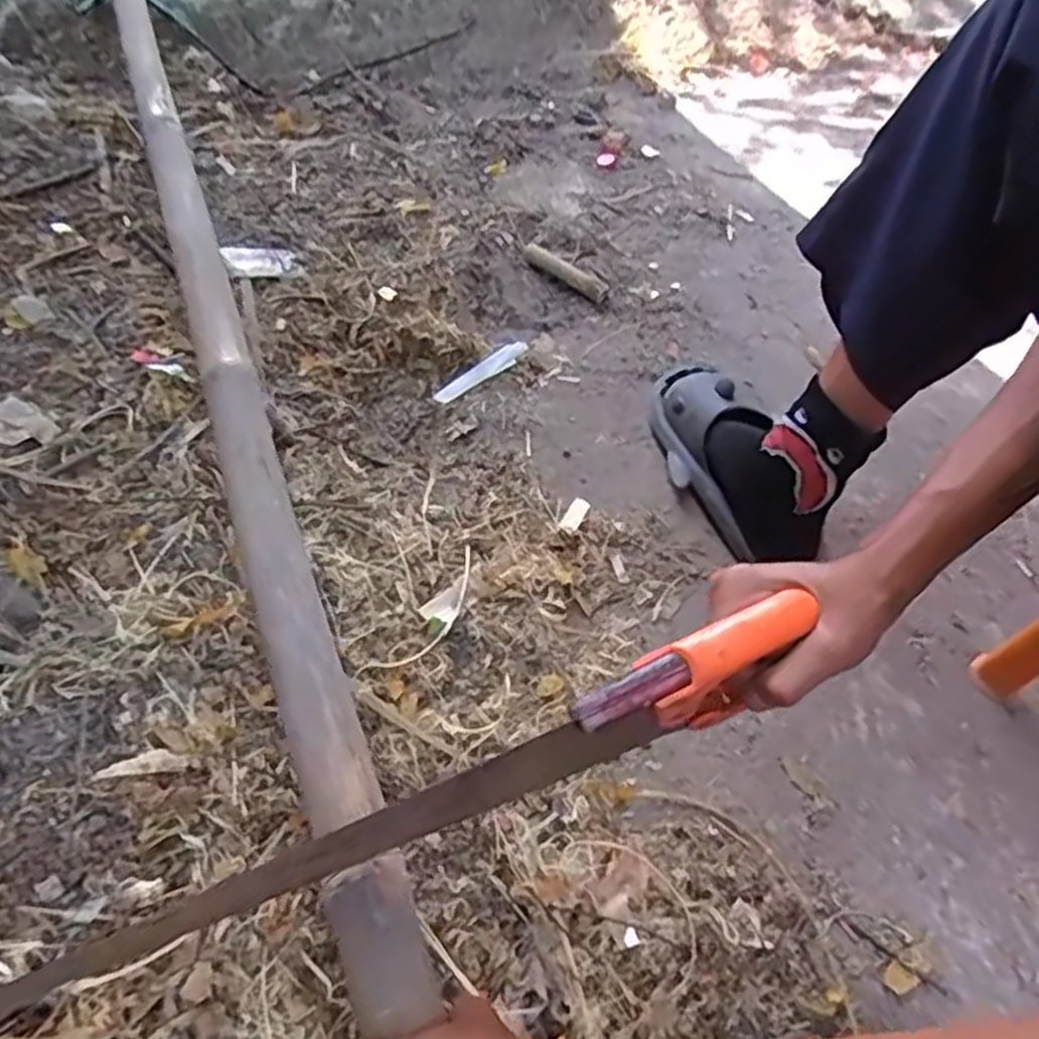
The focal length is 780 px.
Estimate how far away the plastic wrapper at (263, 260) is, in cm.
100.7
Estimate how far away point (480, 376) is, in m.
0.959
